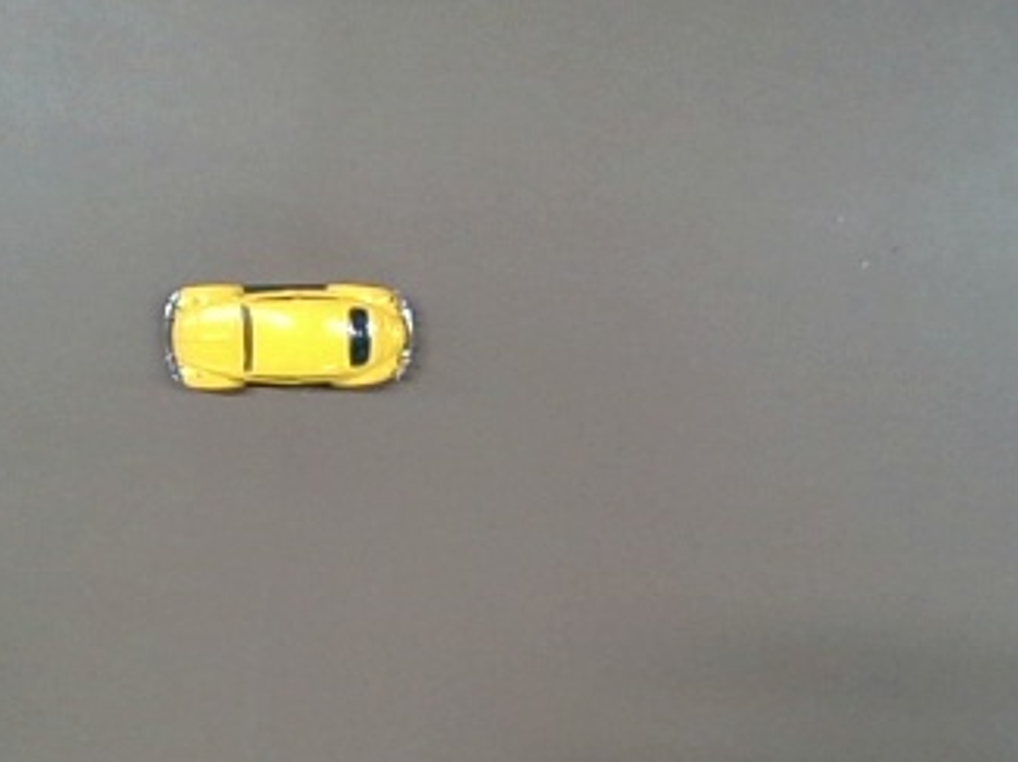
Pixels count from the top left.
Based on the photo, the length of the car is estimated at 4 in.
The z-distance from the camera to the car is 21 in.
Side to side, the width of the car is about 2 in.
